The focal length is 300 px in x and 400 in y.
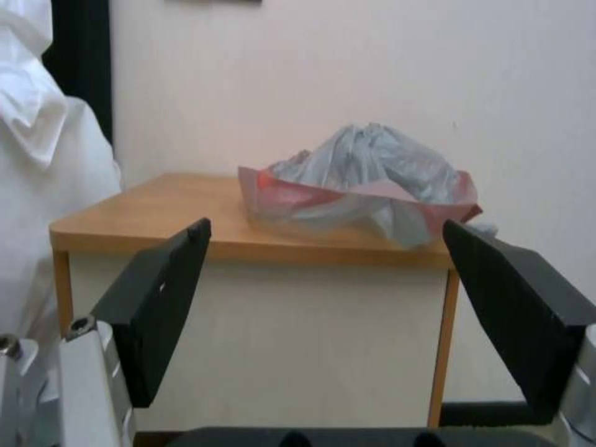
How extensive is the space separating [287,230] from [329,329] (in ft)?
0.282

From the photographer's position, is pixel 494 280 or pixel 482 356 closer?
pixel 494 280

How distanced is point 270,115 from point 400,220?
1.280ft

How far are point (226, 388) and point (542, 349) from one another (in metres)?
0.283

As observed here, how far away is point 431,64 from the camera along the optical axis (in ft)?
1.851

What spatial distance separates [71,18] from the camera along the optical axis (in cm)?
46.4

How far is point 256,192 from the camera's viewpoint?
28.6 cm

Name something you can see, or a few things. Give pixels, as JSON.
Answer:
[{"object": "garbage bag", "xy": [366, 187]}]

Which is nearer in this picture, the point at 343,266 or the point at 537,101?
the point at 343,266

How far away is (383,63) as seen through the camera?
565 mm

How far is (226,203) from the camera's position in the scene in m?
0.383

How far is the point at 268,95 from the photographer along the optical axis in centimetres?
57.9

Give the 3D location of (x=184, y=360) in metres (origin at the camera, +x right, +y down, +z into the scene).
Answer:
(-0.113, 0.102, 0.299)

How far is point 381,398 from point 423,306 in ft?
0.289

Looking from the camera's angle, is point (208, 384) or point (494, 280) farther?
point (208, 384)

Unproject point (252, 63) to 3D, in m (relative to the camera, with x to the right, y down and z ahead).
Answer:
(-0.084, -0.222, 0.566)

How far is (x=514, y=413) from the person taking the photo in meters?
0.731

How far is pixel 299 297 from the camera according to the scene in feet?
0.957
